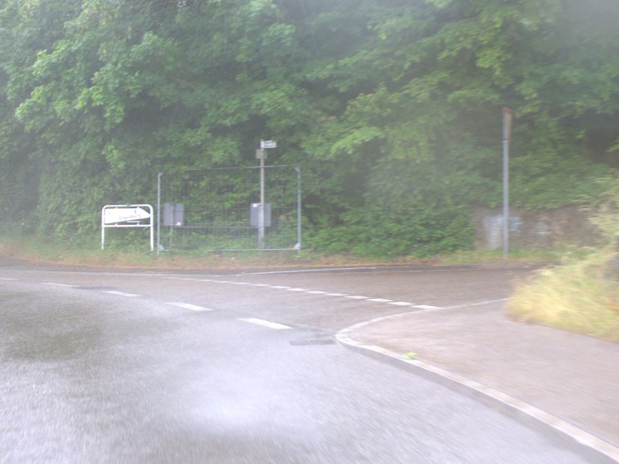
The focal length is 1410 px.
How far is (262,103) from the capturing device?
3021 cm

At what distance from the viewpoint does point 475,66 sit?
103ft

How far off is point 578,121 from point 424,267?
7.42 m

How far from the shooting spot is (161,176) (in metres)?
32.1

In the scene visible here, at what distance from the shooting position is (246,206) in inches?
1226

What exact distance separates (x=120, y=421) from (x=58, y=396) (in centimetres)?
133

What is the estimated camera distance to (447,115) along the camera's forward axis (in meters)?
29.3

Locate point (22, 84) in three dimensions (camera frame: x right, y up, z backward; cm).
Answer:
(-687, 351, -3359)

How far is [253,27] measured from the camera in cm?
2913

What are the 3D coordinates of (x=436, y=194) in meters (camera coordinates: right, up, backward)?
(2.66, 0.79, -29.63)

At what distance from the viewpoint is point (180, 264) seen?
30.7 meters

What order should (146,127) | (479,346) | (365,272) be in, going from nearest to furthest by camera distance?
(479,346)
(365,272)
(146,127)

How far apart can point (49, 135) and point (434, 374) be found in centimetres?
2338

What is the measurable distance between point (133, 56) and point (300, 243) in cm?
533

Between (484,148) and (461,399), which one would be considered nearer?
(461,399)

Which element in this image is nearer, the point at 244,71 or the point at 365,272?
the point at 365,272

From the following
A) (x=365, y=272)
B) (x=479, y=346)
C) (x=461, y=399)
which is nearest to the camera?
(x=461, y=399)

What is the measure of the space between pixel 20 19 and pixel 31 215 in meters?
5.53

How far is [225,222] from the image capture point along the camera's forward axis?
31350mm

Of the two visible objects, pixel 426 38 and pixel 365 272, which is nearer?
pixel 365 272

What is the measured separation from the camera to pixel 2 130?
34989 millimetres

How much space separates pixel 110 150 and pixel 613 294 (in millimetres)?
18855

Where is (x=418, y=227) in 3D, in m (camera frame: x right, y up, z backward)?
(2.28, 0.09, -29.46)
